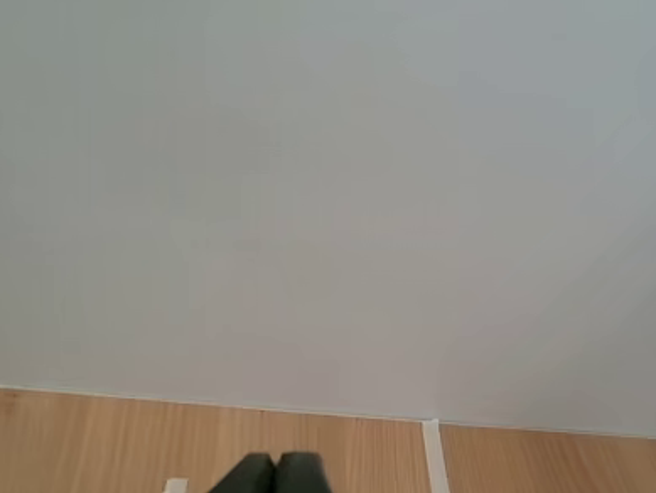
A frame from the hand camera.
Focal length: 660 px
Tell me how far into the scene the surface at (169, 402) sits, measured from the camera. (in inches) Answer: 16.9
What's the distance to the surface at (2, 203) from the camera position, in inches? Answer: 13.3
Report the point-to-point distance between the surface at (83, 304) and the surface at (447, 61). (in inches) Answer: 9.5
